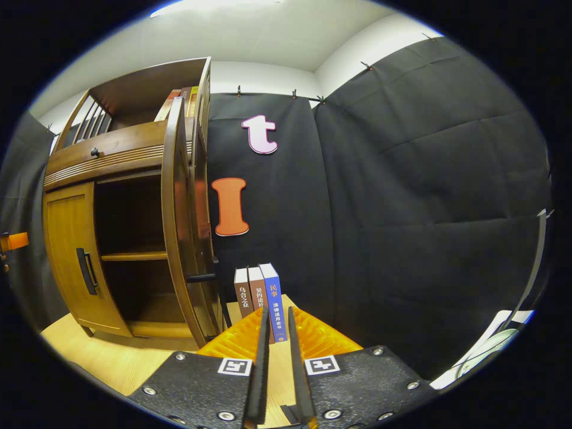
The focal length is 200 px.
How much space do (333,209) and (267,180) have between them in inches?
16.84

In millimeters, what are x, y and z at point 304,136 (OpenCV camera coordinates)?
(125, -553, 1107)

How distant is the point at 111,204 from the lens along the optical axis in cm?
55.1

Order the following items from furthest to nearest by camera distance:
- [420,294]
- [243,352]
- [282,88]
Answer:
1. [282,88]
2. [420,294]
3. [243,352]

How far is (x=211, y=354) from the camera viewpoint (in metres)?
0.07

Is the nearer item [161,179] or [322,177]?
[161,179]

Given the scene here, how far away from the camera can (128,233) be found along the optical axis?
1.990ft

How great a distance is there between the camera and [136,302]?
1.723ft

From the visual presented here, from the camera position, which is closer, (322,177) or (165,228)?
(165,228)

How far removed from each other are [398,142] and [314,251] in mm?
775

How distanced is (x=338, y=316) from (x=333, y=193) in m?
0.87

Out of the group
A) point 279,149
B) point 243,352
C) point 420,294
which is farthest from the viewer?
point 279,149

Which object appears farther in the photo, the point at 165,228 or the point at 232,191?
the point at 232,191

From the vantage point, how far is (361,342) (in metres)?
0.78

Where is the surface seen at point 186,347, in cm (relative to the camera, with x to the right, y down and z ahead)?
(-30.8, 48.3, 40.6)

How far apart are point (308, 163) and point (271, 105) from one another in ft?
1.73

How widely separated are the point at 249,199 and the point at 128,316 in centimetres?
83.5

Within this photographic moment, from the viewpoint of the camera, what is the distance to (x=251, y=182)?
0.99m

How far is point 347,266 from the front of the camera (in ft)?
3.27

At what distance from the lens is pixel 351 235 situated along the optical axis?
98.5 centimetres

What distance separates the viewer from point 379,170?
0.80m

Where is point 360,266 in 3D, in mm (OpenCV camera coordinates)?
(391, 298, 904)

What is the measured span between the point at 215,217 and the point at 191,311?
828 mm
